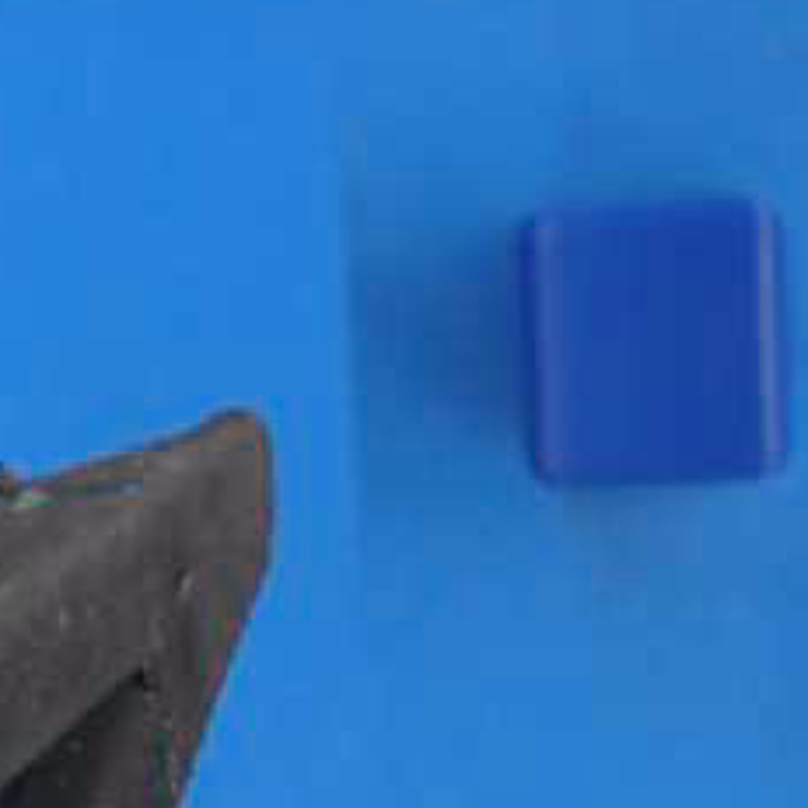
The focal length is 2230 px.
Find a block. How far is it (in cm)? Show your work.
Location: (652, 299)
Edges: (649, 205), (660, 482)
Size in pixels = √((660 − 649)² + (482 − 205)²) = 277 px
Actual size ≈ 4.1 cm
Distance = focal length × actual size ÷ size in pixels = 2230 × 4.1 ÷ 277 = 33.0 cm
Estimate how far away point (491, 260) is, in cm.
36.7
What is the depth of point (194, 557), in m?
0.149
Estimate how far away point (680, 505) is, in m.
0.371
